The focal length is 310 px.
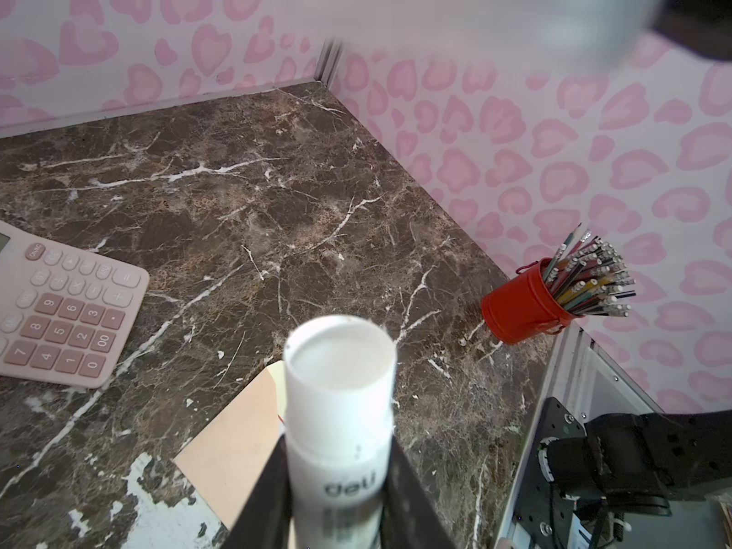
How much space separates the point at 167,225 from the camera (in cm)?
35.9

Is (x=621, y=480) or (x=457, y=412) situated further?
(x=457, y=412)

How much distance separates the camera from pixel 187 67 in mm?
468

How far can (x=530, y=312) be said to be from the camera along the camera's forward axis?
1.612 feet

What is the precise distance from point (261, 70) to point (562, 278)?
0.62 meters

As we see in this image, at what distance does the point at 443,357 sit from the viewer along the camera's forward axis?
0.47 m

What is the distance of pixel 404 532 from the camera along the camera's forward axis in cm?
6.1

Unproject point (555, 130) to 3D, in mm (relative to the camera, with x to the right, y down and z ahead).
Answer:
(319, -230, 561)

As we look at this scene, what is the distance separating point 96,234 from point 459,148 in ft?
2.07

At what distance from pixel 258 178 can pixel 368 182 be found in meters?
0.21

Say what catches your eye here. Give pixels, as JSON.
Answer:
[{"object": "glue stick", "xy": [340, 375]}]

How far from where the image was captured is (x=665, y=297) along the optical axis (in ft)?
1.92

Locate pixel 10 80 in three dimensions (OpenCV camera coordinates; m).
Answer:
(-0.414, -0.212, 0.315)

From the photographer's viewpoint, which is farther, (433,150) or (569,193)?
(433,150)

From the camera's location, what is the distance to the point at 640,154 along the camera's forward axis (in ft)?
1.71

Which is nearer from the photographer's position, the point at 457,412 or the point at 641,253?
the point at 457,412

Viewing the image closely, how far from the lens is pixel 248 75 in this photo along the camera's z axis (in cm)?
56.7

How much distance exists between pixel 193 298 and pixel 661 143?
687 millimetres
